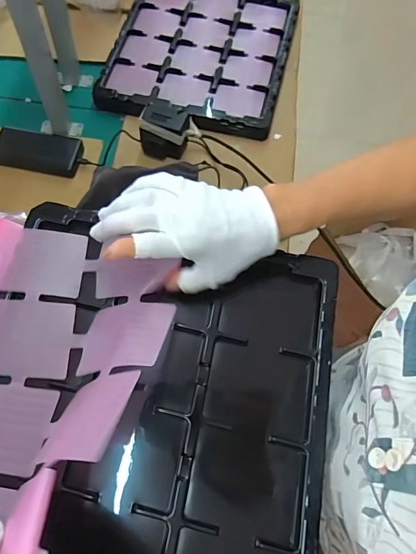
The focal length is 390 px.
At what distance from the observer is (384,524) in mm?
248

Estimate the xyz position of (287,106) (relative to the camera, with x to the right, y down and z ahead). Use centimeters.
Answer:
(13.7, -31.7, 73.8)

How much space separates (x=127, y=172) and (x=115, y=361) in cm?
37.7

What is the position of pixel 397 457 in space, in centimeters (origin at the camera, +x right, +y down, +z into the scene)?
(11.1, 11.0, 25.5)

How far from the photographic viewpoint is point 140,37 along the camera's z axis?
2.466 ft

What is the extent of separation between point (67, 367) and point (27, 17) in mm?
501

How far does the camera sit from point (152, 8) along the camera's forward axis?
2.565ft

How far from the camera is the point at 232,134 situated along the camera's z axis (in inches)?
27.88

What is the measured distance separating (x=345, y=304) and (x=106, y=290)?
2.620 ft

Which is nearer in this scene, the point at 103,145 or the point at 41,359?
the point at 41,359

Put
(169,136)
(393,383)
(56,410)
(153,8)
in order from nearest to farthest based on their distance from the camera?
(393,383) < (56,410) < (169,136) < (153,8)

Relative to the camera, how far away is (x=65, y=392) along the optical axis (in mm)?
345

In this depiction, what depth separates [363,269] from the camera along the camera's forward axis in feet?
3.24

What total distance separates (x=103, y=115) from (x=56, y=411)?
58.9 cm

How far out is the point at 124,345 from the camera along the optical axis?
32.2 cm

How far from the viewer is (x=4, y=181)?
0.63 m

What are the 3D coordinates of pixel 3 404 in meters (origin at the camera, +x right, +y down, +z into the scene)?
(-0.185, 0.114, 0.324)

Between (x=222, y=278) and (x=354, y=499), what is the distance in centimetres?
19.5

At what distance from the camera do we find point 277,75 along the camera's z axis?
74.5 centimetres

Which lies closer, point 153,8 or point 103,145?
point 103,145

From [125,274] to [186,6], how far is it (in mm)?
692

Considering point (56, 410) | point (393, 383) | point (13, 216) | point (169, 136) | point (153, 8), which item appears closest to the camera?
point (393, 383)

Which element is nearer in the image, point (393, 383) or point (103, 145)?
point (393, 383)
